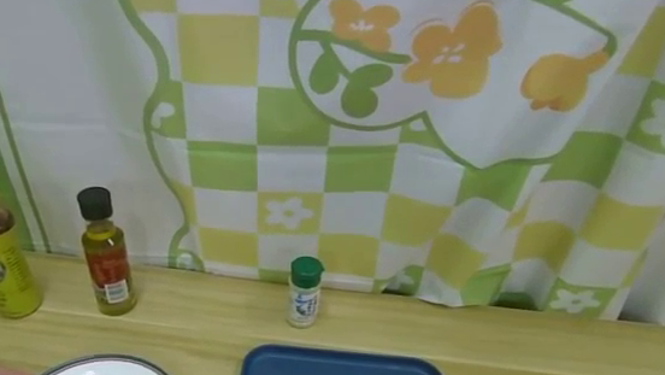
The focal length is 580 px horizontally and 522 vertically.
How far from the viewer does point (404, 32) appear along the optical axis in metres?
0.51

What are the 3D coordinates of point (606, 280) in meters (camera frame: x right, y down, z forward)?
(0.322, 0.123, 0.710)

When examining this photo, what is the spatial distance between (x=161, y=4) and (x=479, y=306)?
0.55 metres

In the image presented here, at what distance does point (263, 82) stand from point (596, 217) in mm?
399

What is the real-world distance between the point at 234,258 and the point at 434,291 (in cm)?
25.8

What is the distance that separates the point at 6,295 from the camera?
0.64 m

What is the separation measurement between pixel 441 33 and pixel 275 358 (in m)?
0.41

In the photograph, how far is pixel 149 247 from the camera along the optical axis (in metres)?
0.75

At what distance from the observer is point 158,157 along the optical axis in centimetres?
62.0

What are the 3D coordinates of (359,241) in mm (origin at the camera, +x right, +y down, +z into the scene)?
(31, 72, 691)

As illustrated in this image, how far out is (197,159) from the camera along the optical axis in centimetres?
60.9

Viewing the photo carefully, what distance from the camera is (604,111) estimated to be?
0.56m

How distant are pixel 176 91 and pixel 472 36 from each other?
27.9 cm

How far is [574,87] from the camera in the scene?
0.53 metres

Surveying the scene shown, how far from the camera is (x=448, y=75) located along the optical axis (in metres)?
0.55

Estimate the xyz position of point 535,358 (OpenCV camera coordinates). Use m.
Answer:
(0.231, 0.218, 0.679)

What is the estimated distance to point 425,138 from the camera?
0.60 m
